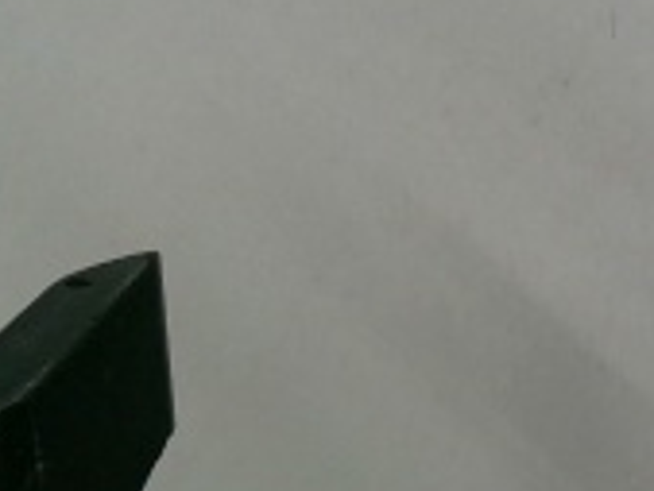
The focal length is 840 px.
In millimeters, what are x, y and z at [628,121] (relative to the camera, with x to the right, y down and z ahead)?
(68, -28, 184)

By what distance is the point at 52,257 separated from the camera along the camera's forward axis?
8.55 inches

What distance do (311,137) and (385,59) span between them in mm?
26

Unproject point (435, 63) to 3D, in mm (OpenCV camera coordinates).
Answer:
(26, -43, 198)

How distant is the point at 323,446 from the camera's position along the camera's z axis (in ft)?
0.63

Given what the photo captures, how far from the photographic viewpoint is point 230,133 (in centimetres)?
21.0

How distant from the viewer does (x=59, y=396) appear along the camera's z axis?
7.7cm

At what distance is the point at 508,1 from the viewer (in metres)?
0.20

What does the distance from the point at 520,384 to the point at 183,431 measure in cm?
7.9

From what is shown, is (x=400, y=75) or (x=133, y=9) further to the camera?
(x=133, y=9)

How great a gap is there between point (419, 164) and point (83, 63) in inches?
3.68

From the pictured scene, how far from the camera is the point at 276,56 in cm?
21.0

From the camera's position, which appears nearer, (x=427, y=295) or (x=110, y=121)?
(x=427, y=295)

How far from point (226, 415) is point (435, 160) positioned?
0.08 meters

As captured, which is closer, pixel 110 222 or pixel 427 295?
pixel 427 295

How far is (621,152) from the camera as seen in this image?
7.22 inches

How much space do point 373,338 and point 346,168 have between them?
0.04 metres

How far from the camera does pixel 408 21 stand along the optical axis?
0.20 meters

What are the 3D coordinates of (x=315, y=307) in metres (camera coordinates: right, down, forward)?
(-0.002, 0.014, 0.196)

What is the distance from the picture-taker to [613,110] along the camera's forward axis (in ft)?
0.61

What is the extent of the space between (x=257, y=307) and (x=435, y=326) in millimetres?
43
